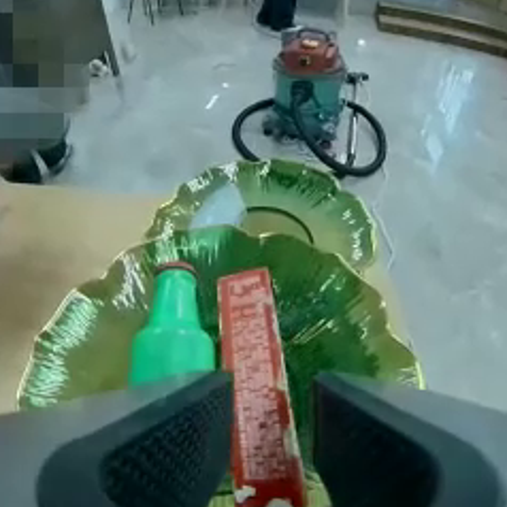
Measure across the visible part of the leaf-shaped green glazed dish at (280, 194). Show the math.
Actual size ≈ 18.8 cm
Edge pixels: (178, 193), (374, 223)
Size in the image = √((374 - 178)² + (223 - 193)²) = 198 px
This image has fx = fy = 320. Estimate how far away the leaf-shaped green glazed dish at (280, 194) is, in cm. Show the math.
Depth = focal length · actual size / size in the image = 320 · 18.8 / 198 = 30.4 cm
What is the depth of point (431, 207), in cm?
119.3
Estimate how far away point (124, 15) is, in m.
3.055
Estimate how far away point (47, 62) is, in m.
1.558
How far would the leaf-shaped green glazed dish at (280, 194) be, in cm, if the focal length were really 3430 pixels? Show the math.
Depth = focal length · actual size / size in the image = 3430 · 18.8 / 198 = 325.7 cm
